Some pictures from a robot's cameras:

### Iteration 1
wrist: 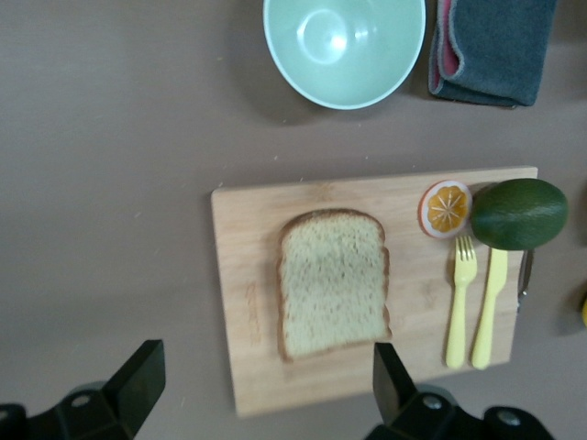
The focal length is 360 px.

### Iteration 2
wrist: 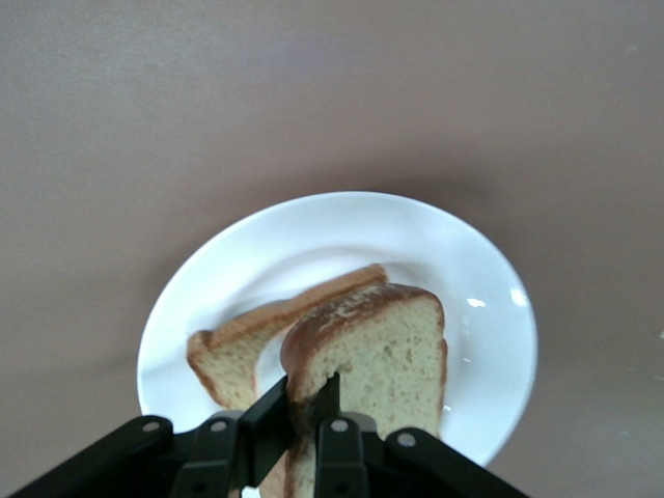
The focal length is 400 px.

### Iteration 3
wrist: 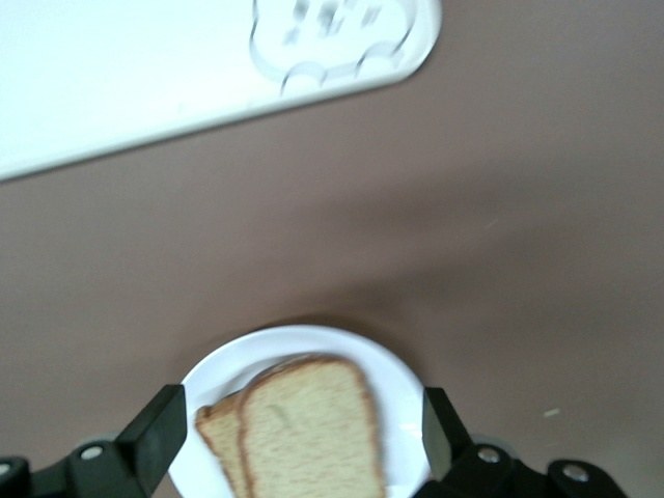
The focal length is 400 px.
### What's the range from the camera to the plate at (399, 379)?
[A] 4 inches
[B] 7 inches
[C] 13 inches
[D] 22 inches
C

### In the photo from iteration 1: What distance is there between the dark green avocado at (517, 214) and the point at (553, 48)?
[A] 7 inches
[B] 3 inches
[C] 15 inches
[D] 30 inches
A

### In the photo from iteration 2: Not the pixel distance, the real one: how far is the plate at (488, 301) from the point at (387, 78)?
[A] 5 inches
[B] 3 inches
A

